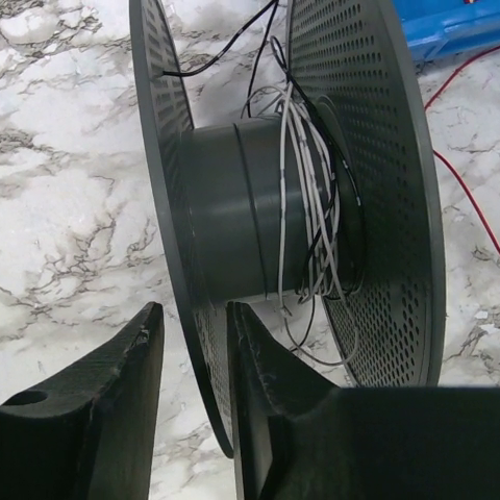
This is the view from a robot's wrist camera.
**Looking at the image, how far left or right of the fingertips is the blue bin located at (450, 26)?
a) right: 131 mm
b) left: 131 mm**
a

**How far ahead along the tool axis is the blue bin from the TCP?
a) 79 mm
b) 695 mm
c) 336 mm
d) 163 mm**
d

